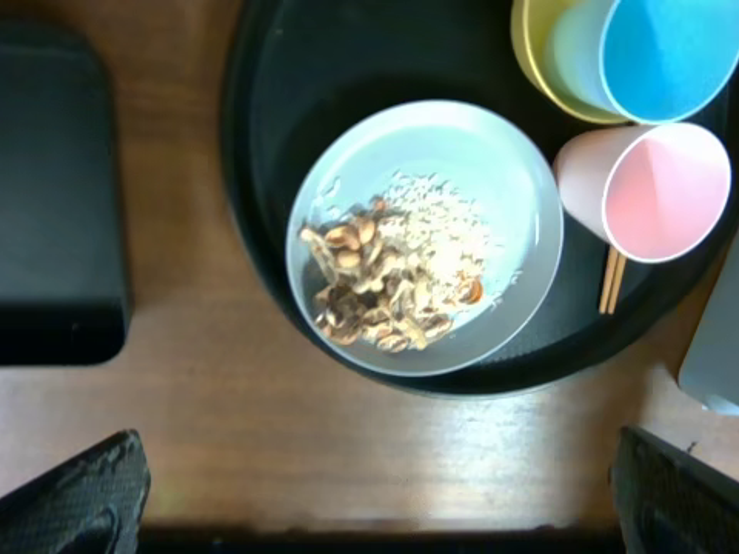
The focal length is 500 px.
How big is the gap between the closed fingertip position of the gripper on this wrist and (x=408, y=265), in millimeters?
240

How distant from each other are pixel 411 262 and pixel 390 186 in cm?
5.1

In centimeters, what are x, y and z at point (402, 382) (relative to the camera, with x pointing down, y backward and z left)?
(7.7, -36.6, -2.4)

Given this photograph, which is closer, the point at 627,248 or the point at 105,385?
the point at 627,248

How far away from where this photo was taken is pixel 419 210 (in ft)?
1.074

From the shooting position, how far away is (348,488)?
1.348 ft

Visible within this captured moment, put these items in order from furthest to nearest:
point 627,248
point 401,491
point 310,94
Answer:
point 401,491
point 310,94
point 627,248

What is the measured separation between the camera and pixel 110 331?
0.331 meters

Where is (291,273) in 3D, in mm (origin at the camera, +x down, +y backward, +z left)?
(-2, -314, 48)

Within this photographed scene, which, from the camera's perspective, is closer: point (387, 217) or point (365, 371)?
point (387, 217)

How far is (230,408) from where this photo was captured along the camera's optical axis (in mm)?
370

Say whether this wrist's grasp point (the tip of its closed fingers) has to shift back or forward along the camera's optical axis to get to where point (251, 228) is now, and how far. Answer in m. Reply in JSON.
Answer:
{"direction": "forward", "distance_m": 0.218}

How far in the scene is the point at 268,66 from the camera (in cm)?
29.5

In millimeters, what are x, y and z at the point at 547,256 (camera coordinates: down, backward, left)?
(-14, -344, -123)

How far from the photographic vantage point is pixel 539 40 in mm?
283

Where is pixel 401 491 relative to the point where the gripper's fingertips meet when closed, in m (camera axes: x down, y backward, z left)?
(0.148, -0.326, -0.025)

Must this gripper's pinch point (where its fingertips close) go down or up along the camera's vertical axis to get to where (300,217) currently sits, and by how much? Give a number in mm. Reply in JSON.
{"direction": "up", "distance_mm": 71}

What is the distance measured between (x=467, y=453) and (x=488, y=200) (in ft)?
0.710

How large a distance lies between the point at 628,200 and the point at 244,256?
0.245m

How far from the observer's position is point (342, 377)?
1.233ft

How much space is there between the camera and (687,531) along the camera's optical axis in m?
0.073

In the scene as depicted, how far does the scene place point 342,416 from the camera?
0.387 metres

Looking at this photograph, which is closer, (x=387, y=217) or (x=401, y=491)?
(x=387, y=217)

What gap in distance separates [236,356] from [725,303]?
1.251 ft

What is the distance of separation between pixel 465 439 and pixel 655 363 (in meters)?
0.174

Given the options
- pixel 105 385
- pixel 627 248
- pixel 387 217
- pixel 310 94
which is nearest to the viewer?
pixel 627 248

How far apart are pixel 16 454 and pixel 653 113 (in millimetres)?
463
